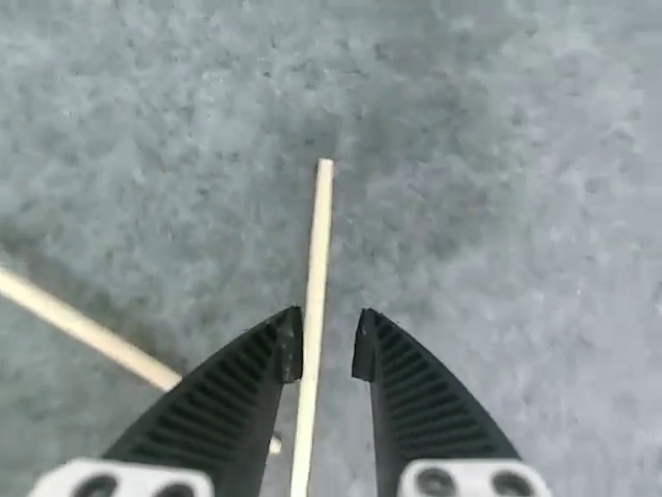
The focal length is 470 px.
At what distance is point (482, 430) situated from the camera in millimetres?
87

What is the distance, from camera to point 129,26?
0.132m

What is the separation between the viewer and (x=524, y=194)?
171 mm

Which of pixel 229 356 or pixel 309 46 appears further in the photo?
pixel 309 46

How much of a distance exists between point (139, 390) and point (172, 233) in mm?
51

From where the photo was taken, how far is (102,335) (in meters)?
0.138

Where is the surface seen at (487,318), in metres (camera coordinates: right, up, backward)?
(0.055, -0.026, -0.175)

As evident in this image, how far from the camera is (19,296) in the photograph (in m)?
0.131

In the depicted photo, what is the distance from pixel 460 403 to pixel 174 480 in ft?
0.179

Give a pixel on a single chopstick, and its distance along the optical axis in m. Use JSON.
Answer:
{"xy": [322, 238], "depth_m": 0.155}

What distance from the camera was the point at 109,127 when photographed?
0.440 ft

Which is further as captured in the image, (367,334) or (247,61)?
(247,61)

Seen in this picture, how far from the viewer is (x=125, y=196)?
0.138 meters

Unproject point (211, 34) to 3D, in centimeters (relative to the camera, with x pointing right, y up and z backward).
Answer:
(-3.8, 6.3, -13.7)

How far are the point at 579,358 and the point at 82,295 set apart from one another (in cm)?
18.2

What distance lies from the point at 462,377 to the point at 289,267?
0.079 meters

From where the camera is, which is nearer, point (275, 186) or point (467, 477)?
point (467, 477)

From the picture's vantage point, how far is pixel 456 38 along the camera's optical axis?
0.156 metres
